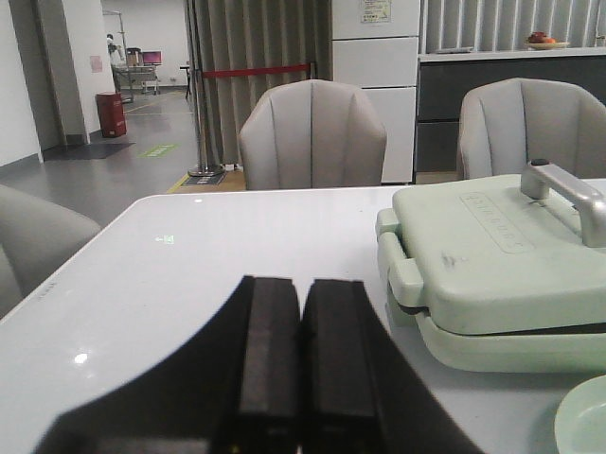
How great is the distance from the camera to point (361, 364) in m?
0.08

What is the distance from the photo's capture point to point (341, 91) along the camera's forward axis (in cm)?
159.3

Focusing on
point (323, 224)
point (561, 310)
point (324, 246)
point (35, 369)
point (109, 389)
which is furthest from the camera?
point (323, 224)

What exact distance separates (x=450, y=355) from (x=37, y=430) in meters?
0.32

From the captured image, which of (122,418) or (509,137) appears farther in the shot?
(509,137)

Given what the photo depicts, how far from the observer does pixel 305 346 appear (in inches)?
3.64

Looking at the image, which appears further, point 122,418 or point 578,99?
point 578,99

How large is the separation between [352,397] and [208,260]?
23.06 inches

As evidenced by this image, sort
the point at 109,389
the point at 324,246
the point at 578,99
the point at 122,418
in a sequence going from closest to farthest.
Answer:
the point at 122,418 < the point at 109,389 < the point at 324,246 < the point at 578,99

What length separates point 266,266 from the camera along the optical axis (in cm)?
61.5

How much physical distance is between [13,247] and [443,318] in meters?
0.62

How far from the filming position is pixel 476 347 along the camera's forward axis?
1.151ft

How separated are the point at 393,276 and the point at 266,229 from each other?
14.13 inches

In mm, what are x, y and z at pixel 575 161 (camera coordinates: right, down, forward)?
(768, -127, 1325)

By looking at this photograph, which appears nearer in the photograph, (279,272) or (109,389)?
(109,389)

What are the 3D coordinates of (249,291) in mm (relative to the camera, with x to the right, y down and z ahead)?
(-13, 20, 108)

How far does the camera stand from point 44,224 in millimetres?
711

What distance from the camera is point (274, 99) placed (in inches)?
62.68

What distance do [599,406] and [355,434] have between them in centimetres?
36.5

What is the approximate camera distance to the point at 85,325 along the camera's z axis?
0.50 meters

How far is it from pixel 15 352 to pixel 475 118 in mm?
1200

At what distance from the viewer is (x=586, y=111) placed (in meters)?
1.30

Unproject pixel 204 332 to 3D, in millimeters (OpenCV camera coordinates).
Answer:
(-19, 24, 89)
